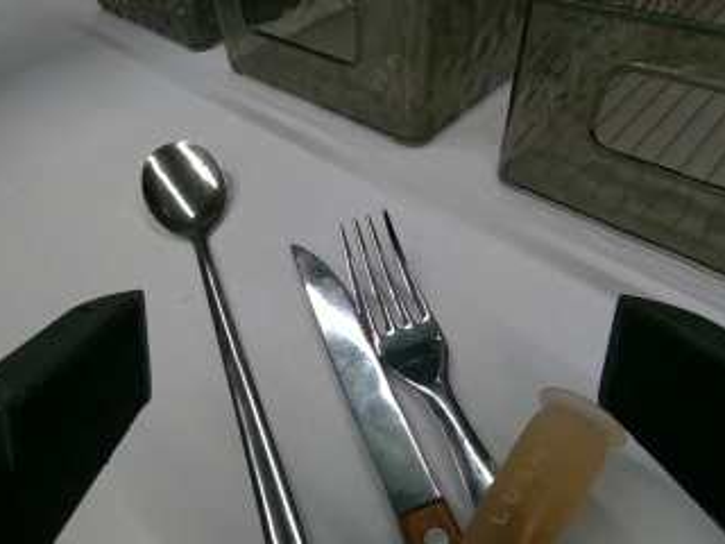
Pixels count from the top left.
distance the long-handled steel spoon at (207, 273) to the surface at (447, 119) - 0.138 m
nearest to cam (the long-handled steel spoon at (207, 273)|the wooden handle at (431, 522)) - The wooden handle
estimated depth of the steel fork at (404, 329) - 0.167 m
